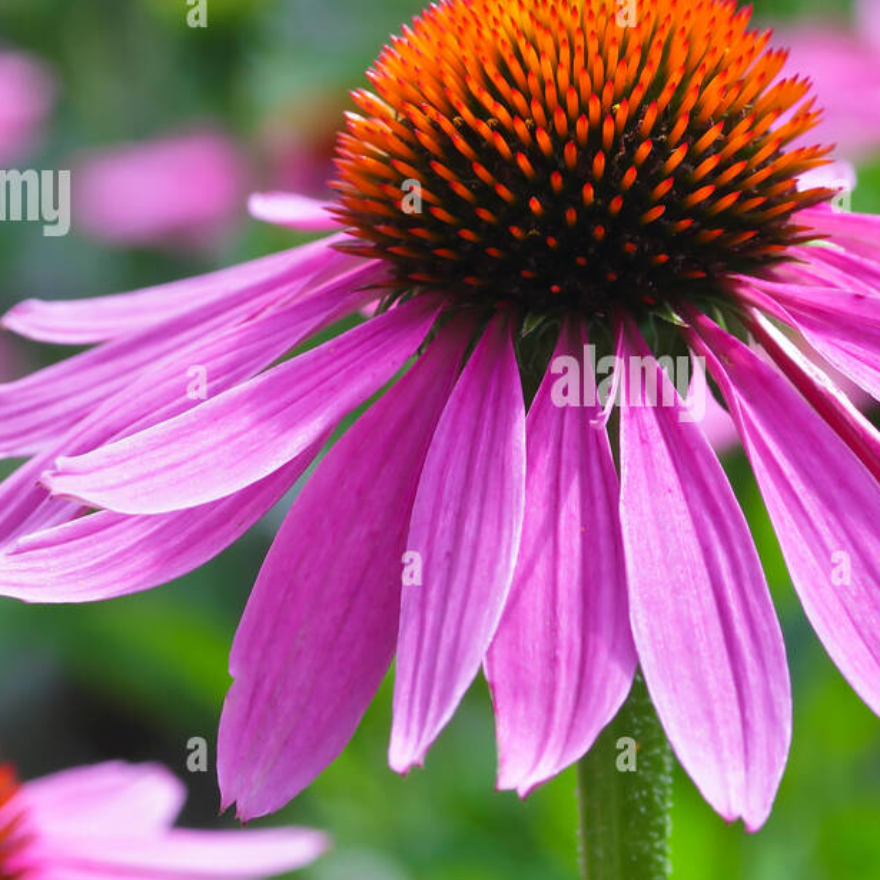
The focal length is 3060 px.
Q1. Depth estimate for the flower center disc near (578, 143), please.
Options: 402 mm | 707 mm | 229 mm
A1. 229 mm

Q2. Depth of the spot at pixel (434, 621) from the viewer?
Options: 357 mm | 110 mm | 198 mm | 645 mm
A2. 198 mm

Q3. From the camera, how far is the pink petal cluster near (603, 533)?
Options: 207 mm | 368 mm
A3. 207 mm

Q4. What's the distance to the spot at pixel (472, 464) from the camera position?
Options: 145 mm | 209 mm
A4. 209 mm

Q5. Estimate the distance from the camera to the spot at pixel (563, 12).
Options: 79 mm | 137 mm | 238 mm
A5. 238 mm

Q6. What's the depth of the spot at pixel (577, 407) in this frame?
Options: 104 mm | 313 mm | 150 mm | 217 mm
A6. 217 mm

